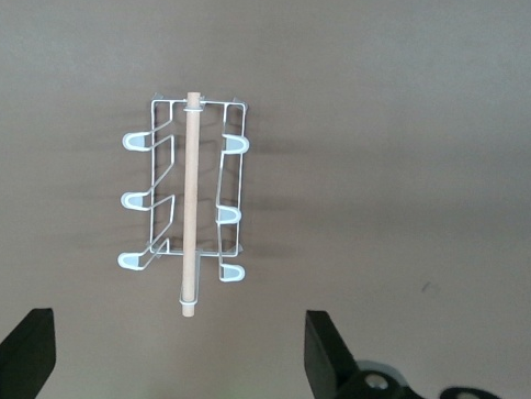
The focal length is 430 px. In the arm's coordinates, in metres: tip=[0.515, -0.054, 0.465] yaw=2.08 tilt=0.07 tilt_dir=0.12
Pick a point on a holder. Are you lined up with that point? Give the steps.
Holder: pixel (190, 195)
Where the gripper would land: (208, 168)
Error right in the picture ≈ -0.016 m
Error up in the picture ≈ -0.005 m
Picture right, in the arm's axes = (cos(yaw), sin(yaw)) = (cos(2.08), sin(2.08)) = (-0.487, 0.873)
Picture up, in the arm's axes = (-sin(yaw), cos(yaw)) = (-0.873, -0.487)
Move = error right × picture right + error up × picture up = -0.016 × (-0.487, 0.873) + (-0.005) × (-0.873, -0.487) = (0.012, -0.012) m
Goal = tip + move = (0.515, -0.054) + (0.012, -0.012) = (0.527, -0.066) m
Distance to move = √(0.012² + (-0.012)²) = 0.017 m
Lined up (within 0.02 m)? 0.017 < 0.02, so yes
